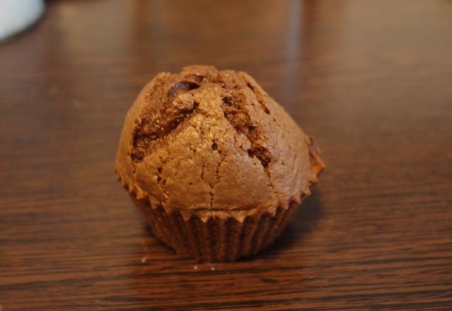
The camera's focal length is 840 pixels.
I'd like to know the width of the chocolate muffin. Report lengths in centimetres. Roughly 6.6 centimetres
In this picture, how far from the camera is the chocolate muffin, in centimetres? Roughly 27.3 centimetres
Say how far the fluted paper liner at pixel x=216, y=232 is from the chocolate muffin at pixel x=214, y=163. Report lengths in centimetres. Roughly 2.8 centimetres
